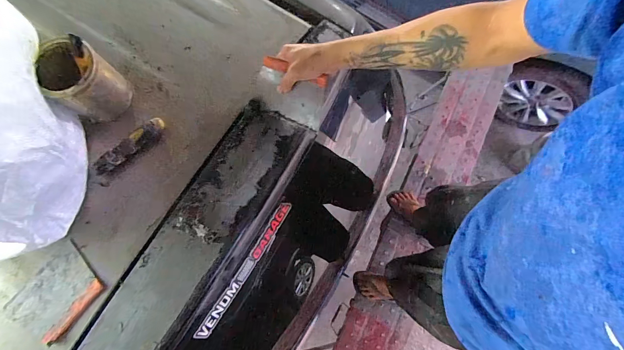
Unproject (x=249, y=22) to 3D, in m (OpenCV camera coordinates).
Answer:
(-0.127, -0.312, 0.634)

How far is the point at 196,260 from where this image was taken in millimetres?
522

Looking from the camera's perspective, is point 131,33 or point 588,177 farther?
point 131,33

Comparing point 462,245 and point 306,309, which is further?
point 306,309

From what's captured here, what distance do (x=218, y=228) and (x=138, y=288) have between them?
0.16 m

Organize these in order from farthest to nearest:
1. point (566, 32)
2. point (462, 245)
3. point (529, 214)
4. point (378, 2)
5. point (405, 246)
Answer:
point (378, 2), point (405, 246), point (462, 245), point (529, 214), point (566, 32)

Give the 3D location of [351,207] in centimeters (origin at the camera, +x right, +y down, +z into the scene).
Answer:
(15.7, 12.7, 123.1)

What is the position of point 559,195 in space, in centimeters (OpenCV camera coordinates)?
(21.5, 1.8, 27.0)

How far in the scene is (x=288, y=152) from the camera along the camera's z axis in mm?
569

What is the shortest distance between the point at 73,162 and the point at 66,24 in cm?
31.8

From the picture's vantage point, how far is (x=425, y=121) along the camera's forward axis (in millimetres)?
2116

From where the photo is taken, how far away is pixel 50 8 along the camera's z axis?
59.5cm

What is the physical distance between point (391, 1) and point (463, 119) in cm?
125.9

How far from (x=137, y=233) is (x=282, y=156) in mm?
281

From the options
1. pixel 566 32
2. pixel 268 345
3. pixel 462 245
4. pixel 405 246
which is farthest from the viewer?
pixel 405 246

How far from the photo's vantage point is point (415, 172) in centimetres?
138.2

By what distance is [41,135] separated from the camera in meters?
0.41

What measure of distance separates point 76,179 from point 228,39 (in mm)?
370

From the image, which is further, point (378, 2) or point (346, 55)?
point (378, 2)

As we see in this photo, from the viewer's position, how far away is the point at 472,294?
18.94 inches

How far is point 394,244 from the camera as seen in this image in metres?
1.34

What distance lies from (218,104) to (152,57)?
0.16 metres

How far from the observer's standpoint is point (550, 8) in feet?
0.94
